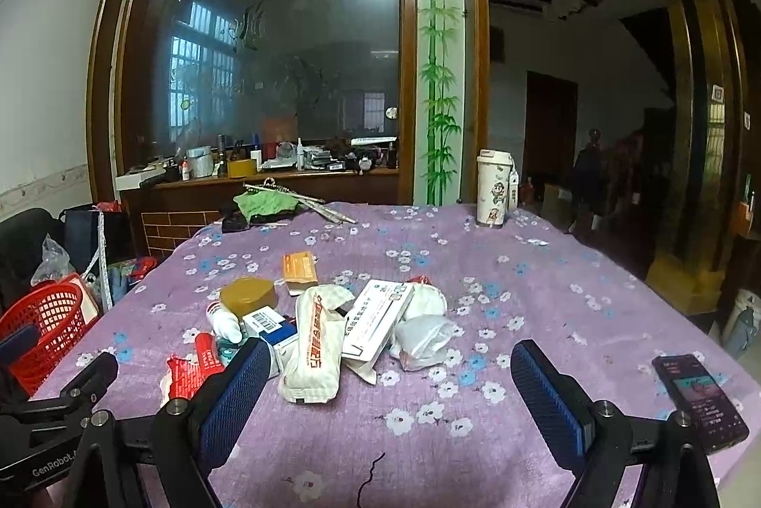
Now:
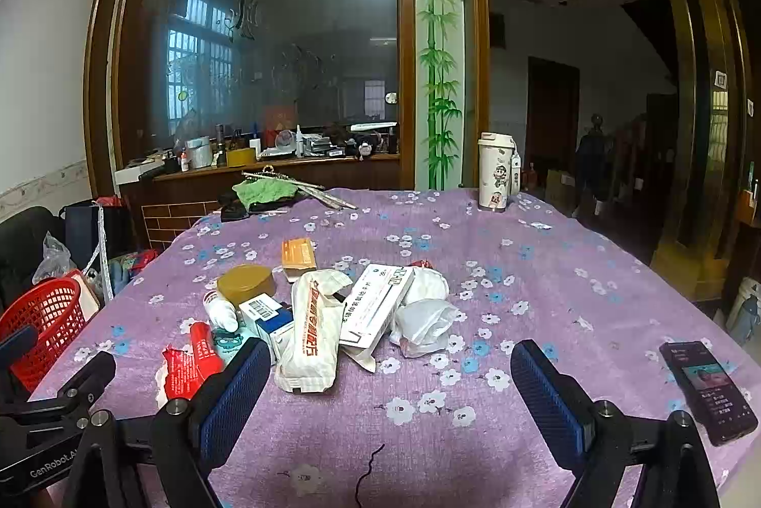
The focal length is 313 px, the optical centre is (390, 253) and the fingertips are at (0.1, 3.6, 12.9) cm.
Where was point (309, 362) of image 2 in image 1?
[312, 373]
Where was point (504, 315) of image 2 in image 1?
[500, 330]
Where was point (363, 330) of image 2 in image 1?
[364, 344]
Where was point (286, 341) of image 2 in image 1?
[290, 353]
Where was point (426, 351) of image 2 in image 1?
[425, 365]
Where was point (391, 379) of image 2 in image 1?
[391, 391]
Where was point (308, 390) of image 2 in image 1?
[312, 400]
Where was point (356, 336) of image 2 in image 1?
[357, 350]
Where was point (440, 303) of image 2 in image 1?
[439, 319]
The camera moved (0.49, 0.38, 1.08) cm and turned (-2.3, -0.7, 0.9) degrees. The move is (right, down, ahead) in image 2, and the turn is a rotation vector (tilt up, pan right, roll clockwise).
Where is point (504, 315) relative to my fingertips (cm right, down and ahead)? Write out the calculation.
Match in image 1: (500, 330)
Lens distortion: small
Corrected for the turn = (500, 330) rotated by (2.3, 0.7, -0.9) degrees = (504, 315)
Shift in x = 504 - 504 = 0 px, too small to triangulate
Estimated depth: about 34.1 cm
Right of the camera: about 13.2 cm
Down from the camera: about 7.2 cm
From the fingertips = (right, down, depth) - fingertips = (13.2, 7.2, 34.1) - (0.1, 3.6, 12.9) = (13.1, 3.6, 21.2) cm
Between the fingers? no
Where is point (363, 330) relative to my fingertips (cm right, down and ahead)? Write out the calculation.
Match in image 1: (364, 344)
Lens distortion: small
Corrected for the turn = (364, 344) rotated by (2.3, 0.7, -0.9) degrees = (369, 331)
Shift in x = 369 - 363 = 6 px, too small to triangulate
Estimated depth: about 25.5 cm
Right of the camera: about -2.3 cm
Down from the camera: about 6.4 cm
From the fingertips = (right, down, depth) - fingertips = (-2.3, 6.4, 25.5) - (0.1, 3.6, 12.9) = (-2.4, 2.8, 12.6) cm
Between the fingers? no
